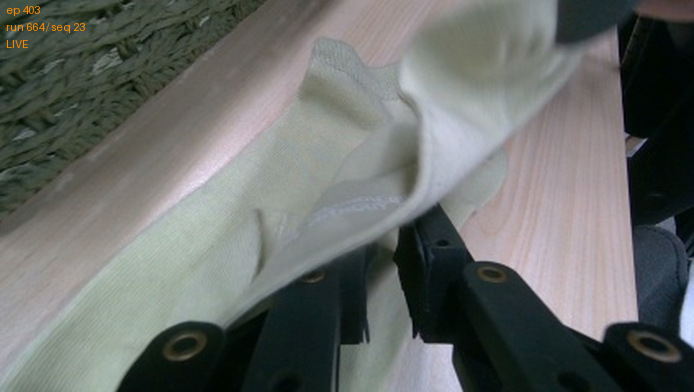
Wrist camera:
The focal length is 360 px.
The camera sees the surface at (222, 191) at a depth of 4 inches.
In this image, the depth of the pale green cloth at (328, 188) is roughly 4 inches.
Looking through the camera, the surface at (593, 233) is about 6 inches away.
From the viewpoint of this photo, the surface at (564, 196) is 6 inches away.
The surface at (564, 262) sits 6 inches from the camera.
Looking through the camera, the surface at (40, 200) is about 4 inches away.
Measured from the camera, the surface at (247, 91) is 5 inches away.
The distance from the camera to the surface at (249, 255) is 4 inches.
